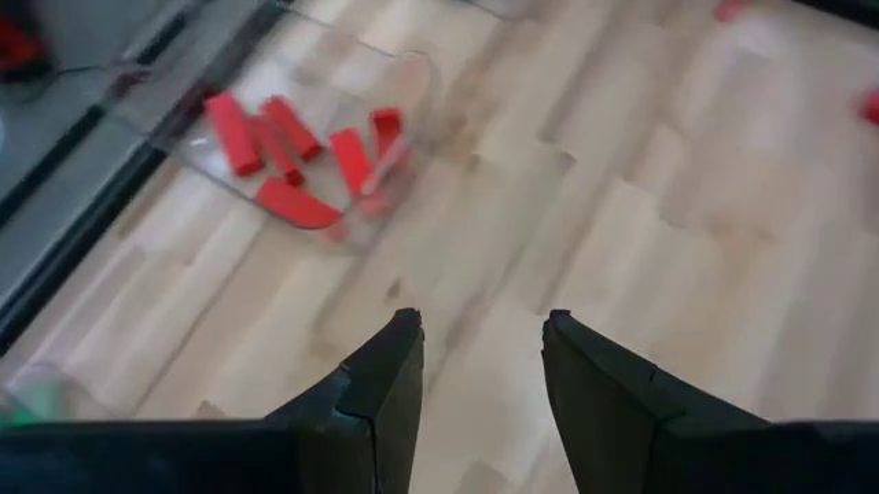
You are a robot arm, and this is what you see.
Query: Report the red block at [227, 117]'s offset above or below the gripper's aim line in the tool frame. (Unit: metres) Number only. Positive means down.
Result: -0.031
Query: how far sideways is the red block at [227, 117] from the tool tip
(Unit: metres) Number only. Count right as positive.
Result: -0.227
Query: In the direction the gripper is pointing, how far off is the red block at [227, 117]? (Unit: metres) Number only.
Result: 0.362
